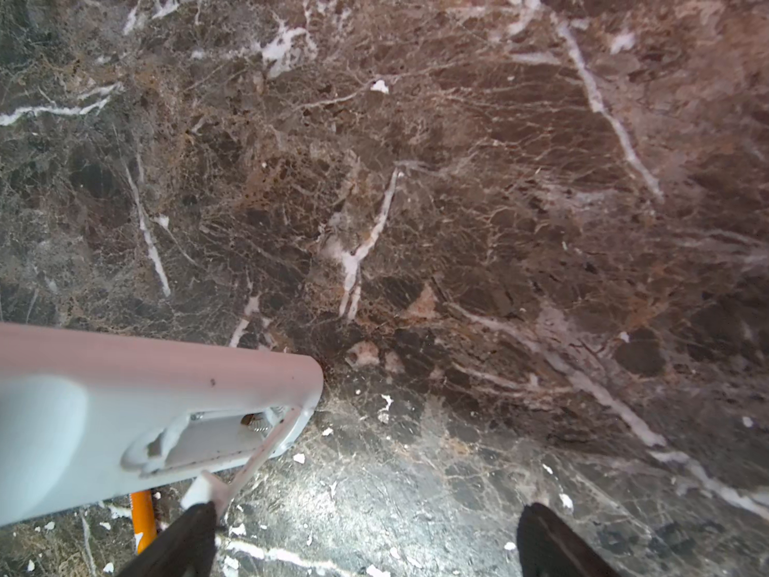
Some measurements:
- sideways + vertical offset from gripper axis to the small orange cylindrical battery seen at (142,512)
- 12.2 cm to the left, 8.8 cm down
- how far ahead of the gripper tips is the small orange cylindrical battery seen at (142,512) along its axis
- about 6.9 cm
